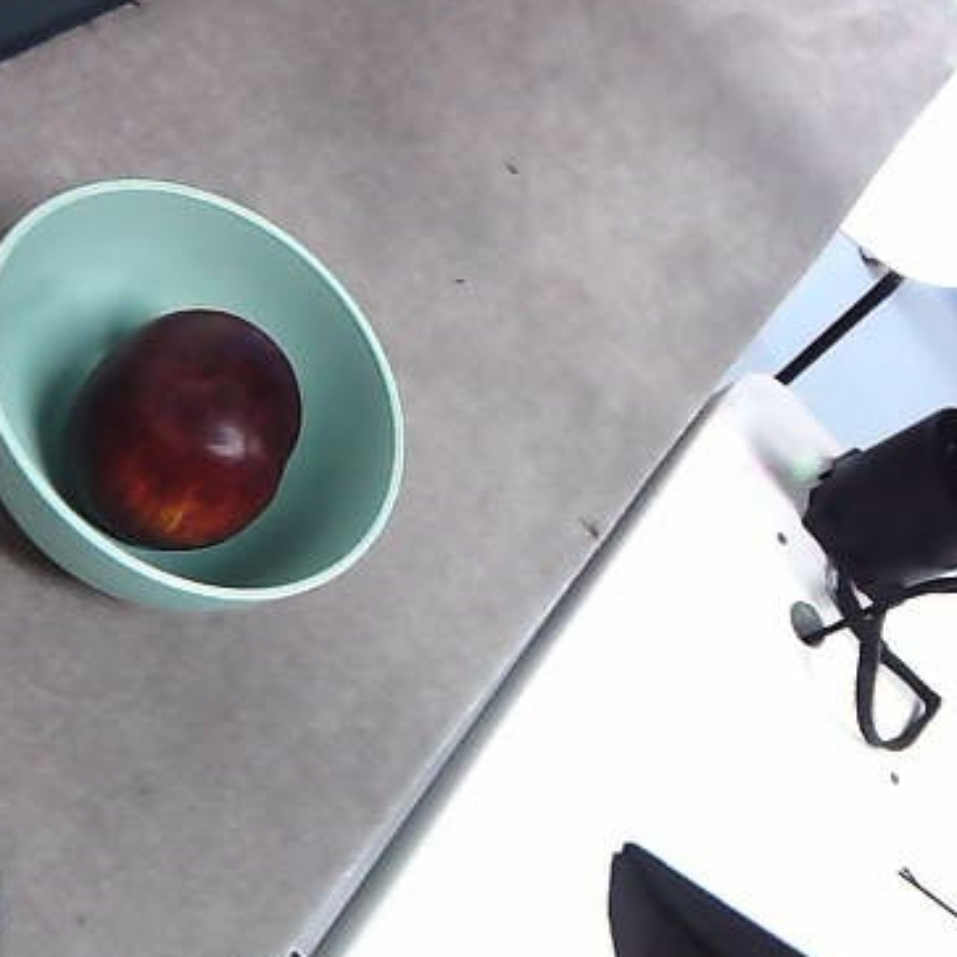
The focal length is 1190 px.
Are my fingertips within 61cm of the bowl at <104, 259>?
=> Yes
